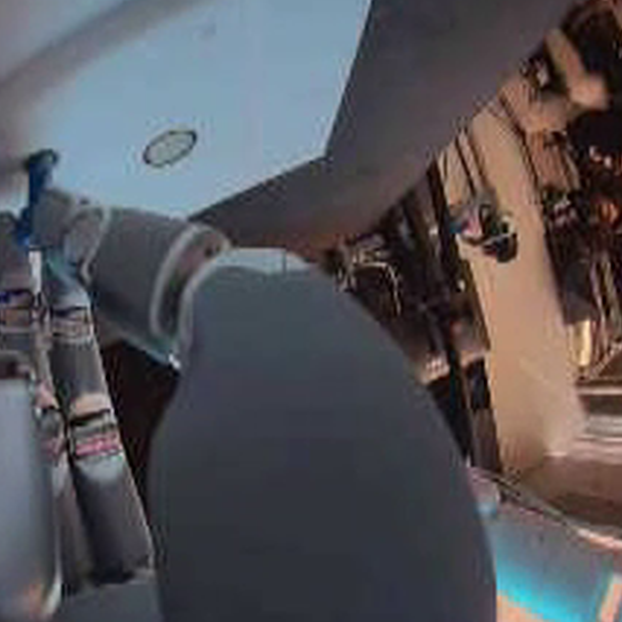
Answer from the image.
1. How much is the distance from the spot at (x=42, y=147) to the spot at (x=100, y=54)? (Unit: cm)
My estimate is 3.6 centimeters.
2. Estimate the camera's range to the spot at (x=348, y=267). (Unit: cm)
That's 133.9 centimeters.
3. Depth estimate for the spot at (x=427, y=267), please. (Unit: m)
0.624 meters from the camera.
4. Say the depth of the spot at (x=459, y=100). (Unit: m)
Its depth is about 0.277 meters.
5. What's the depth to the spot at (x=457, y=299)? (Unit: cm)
It's about 64.9 centimeters away.
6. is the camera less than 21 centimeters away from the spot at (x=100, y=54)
Yes
